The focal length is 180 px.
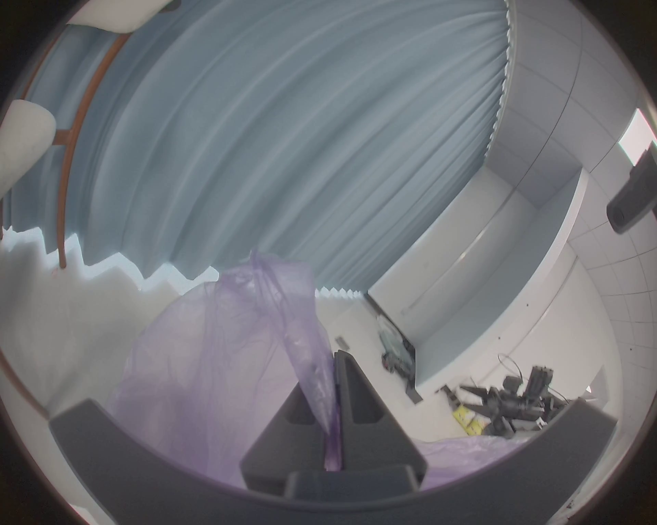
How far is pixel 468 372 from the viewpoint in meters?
1.658

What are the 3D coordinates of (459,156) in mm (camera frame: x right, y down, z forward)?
(1172, -959, 1213)

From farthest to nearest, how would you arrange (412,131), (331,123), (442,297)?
(442,297)
(412,131)
(331,123)

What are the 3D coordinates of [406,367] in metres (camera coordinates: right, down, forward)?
(0.648, 0.881, 1.275)

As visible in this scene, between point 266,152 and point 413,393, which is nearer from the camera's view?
point 266,152

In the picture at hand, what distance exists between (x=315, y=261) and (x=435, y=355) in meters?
1.371

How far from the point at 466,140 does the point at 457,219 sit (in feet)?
3.882

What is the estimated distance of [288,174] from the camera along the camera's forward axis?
58.9cm

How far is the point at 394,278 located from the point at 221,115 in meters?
2.369

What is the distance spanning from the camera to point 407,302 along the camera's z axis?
85.92 inches

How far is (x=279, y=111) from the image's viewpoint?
0.394 meters

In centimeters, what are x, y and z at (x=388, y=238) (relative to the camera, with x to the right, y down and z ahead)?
(52.9, -21.9, 151.6)

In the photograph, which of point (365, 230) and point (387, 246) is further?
point (387, 246)

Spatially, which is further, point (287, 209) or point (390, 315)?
point (390, 315)

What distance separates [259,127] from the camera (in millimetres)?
404

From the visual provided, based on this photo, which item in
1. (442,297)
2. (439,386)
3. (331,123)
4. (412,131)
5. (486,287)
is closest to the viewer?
(331,123)

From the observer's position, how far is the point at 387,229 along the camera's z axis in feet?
4.527

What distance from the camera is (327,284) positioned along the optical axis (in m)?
1.460

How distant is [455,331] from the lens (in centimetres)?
145.7

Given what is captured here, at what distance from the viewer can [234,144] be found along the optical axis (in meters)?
0.412

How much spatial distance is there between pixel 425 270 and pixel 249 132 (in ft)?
7.662

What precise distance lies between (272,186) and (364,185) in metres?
0.470

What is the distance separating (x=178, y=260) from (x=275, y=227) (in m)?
0.388
